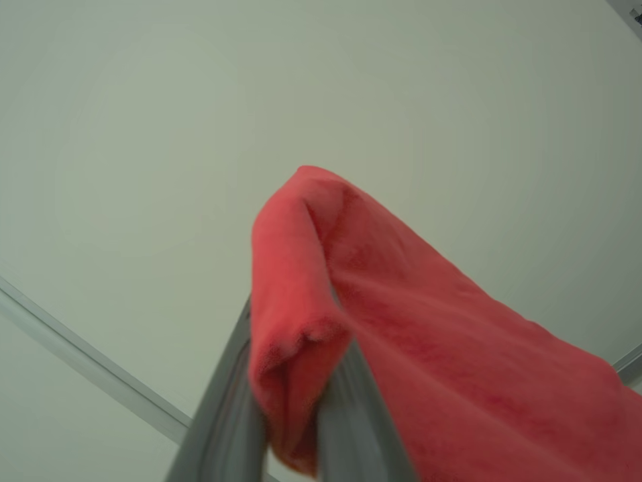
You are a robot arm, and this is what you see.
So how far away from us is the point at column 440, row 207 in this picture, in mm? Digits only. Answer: 516
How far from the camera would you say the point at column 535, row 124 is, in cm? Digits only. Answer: 49.0
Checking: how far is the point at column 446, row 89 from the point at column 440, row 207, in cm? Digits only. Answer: 16.4
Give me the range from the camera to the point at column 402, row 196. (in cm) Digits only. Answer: 51.2
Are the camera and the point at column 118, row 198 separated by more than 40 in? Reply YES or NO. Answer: NO
